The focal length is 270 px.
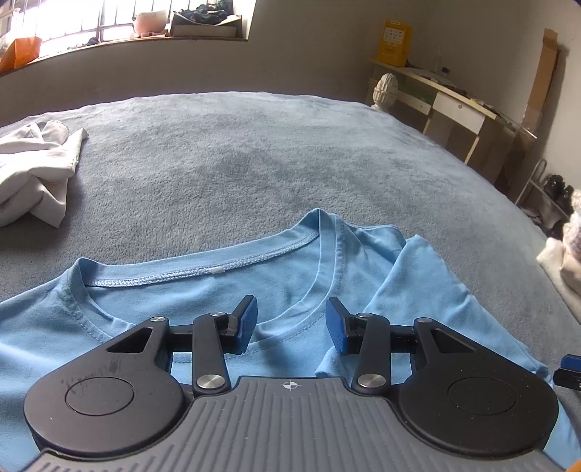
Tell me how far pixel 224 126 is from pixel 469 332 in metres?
0.42

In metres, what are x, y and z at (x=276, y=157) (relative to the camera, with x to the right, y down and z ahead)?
(-0.020, -0.107, 0.349)

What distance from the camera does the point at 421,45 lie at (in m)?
1.25

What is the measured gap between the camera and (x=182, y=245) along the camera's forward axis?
205 mm

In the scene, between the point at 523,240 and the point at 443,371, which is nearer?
the point at 443,371

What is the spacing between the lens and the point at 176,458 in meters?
0.04

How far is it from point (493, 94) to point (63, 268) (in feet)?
5.93

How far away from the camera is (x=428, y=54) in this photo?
1.28m

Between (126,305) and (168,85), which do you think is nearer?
(126,305)

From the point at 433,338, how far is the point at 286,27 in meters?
1.44

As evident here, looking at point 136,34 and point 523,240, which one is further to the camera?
point 136,34

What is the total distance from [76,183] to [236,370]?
0.894 feet

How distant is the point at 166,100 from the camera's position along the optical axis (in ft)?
1.61

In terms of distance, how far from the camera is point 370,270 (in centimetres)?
22.4

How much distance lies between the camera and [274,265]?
208mm

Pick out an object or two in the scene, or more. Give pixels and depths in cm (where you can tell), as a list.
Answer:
- crumpled white garment (33, 174)
- shoe rack (545, 199)
- desk (454, 105): 97.0 cm
- grey blanket (254, 153): 34.9 cm
- light blue T-shirt (203, 291): 17.7 cm

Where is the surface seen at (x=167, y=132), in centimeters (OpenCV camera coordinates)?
(-18.7, -16.1, 36.1)

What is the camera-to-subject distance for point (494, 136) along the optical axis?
0.99 m
